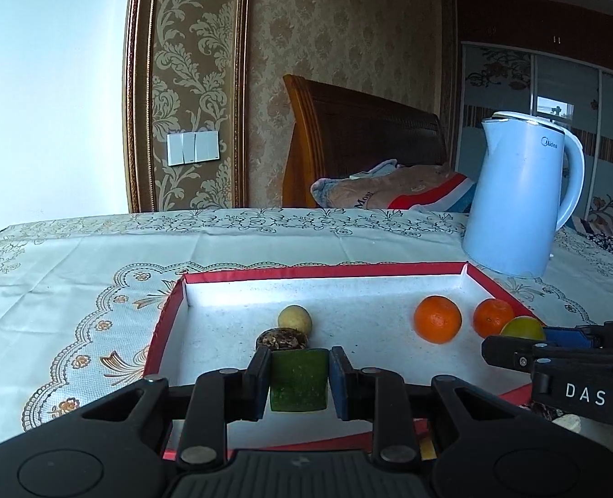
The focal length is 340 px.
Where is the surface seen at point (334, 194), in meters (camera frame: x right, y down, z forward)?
(0.095, -0.189, 1.172)

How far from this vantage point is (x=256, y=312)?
309 mm

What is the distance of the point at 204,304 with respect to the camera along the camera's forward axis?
1.017 ft

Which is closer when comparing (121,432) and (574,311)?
(121,432)

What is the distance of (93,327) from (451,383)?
0.991 feet

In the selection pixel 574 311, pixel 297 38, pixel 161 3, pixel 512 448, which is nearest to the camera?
pixel 512 448

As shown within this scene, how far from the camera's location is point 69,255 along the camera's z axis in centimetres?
40.9

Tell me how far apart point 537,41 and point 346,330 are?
3860mm

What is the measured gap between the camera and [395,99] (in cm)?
193.8

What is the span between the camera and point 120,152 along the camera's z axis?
0.752 metres

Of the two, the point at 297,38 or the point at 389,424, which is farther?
the point at 297,38

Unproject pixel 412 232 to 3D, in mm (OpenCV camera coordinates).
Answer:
(182, -29, 566)

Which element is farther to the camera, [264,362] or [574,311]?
[574,311]

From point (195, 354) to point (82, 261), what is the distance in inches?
10.69

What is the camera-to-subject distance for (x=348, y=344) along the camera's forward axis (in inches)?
10.71

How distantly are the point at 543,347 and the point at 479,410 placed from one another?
96 mm

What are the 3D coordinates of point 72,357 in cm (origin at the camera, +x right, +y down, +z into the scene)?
(-19.4, 8.7, 22.4)

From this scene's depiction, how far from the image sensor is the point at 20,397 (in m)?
0.171

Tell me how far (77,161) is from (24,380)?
0.696 metres

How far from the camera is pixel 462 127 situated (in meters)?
3.321

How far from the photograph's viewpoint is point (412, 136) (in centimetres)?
200.7

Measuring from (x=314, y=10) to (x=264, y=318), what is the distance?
55.33 inches

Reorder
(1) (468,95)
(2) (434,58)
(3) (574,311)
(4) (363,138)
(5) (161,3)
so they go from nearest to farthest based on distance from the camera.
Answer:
(3) (574,311) < (5) (161,3) < (4) (363,138) < (2) (434,58) < (1) (468,95)
